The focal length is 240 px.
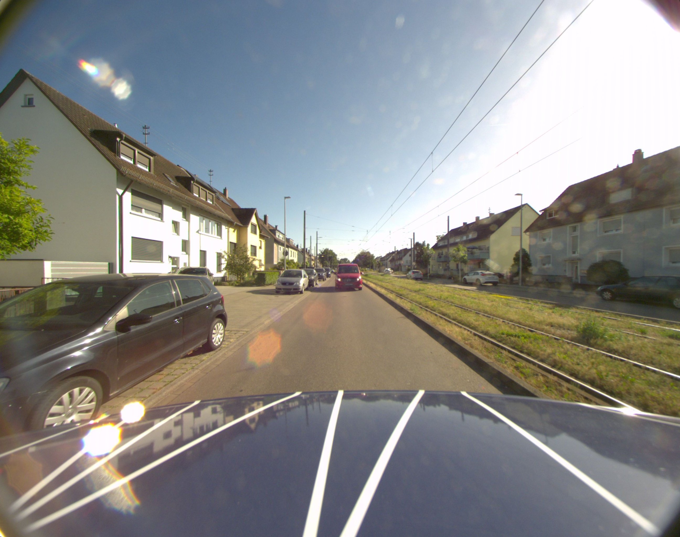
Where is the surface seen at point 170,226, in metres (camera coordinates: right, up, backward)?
(-11.75, 3.07, -16.41)

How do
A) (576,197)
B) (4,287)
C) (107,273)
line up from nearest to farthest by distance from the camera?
(4,287) < (107,273) < (576,197)

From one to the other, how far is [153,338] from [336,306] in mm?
7802

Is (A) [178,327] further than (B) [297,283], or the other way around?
(B) [297,283]

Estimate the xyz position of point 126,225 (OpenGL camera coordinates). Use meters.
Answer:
(-11.82, 2.53, -13.12)

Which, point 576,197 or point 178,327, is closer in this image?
point 178,327

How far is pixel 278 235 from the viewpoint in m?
46.1

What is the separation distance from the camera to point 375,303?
36.3ft

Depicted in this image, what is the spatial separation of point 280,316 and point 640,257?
2711cm

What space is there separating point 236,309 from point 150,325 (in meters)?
6.35

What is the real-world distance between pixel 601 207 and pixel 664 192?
4181 millimetres

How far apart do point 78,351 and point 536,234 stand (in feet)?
121

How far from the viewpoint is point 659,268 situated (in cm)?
1721

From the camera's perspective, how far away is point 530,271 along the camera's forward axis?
25.5 metres

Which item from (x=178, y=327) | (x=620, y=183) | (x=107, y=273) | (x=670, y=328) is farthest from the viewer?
(x=620, y=183)

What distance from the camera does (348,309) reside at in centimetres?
972

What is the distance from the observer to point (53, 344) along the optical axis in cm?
227

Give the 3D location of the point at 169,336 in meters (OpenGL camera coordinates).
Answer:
(-2.38, -0.91, -3.32)

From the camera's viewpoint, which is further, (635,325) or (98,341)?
(635,325)

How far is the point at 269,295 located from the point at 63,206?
11.5 meters

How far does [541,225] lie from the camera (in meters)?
27.6

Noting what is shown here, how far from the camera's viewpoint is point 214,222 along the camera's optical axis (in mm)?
22173

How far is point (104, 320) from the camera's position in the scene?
2567 millimetres
